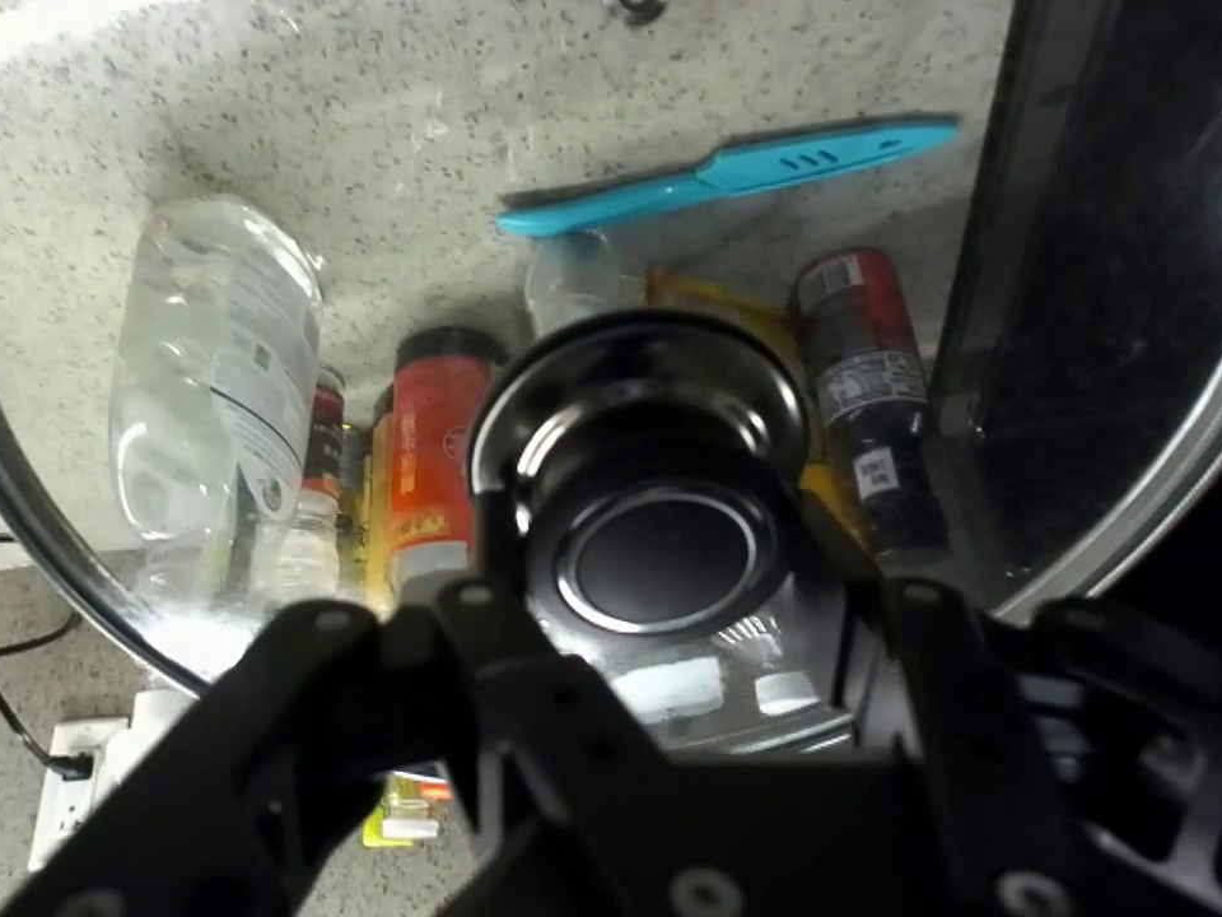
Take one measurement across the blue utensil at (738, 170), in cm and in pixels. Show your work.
Actual size ~ 20.0 cm
Endpoints: (498, 221), (956, 124)
Apparent size = sqrt((956 - 498)**2 + (221 - 124)**2) = 468 px
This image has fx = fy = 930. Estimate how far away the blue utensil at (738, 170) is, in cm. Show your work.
Depth = focal length * actual size / apparent size = 930 * 20.0 / 468 = 39.7 cm
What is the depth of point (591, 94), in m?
0.379
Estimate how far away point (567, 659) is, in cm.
10.3
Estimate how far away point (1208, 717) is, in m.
0.101
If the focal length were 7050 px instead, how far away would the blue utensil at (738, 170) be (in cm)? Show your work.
Depth = focal length * actual size / apparent size = 7050 * 20.0 / 468 = 301.3 cm
